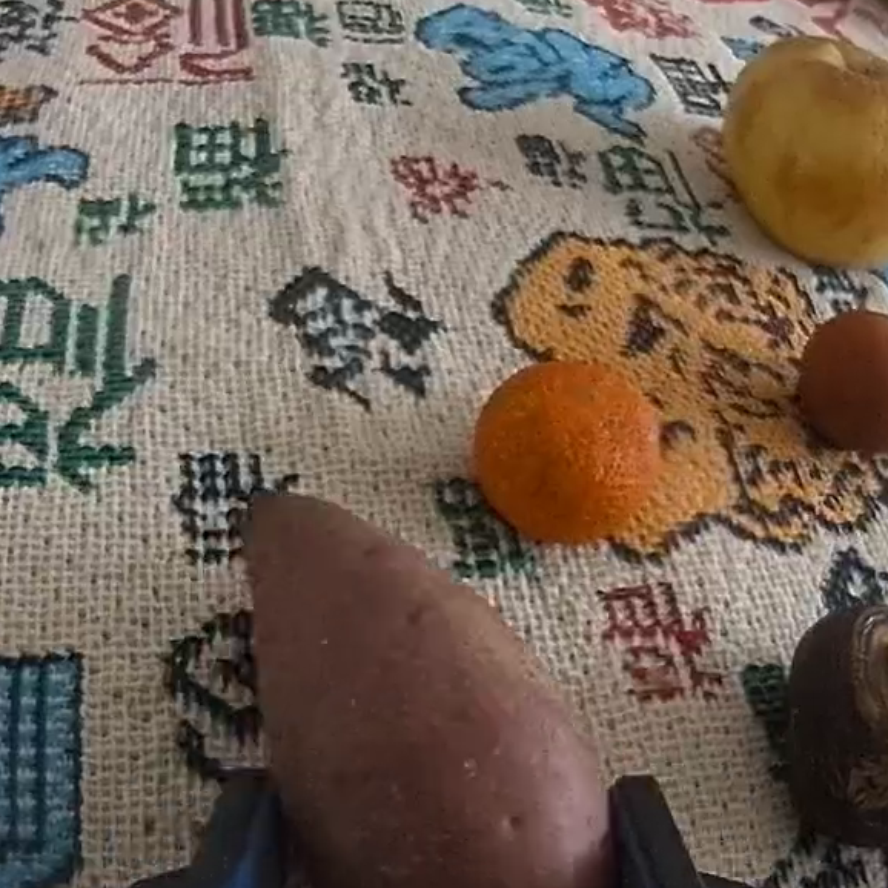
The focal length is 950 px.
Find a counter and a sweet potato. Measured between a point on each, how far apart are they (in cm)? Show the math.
Counter: pixel (83, 46), depth ≈ 23.2 cm
Sweet potato: pixel (429, 784), depth ≈ 10.4 cm
Offset across the image ≈ 20.0 cm
Depth offset = 23.2 − 10.4 = 12.8 cm
Distance = √(offset across the image² + depth offset²) = √(20.0² + 12.8²) = 23.7 cm
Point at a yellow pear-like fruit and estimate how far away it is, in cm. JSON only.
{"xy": [839, 149], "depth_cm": 20.1}
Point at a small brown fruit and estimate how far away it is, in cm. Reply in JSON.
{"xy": [870, 380], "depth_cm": 18.1}
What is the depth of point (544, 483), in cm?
15.3
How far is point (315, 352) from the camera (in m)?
0.179
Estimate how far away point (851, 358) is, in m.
0.182
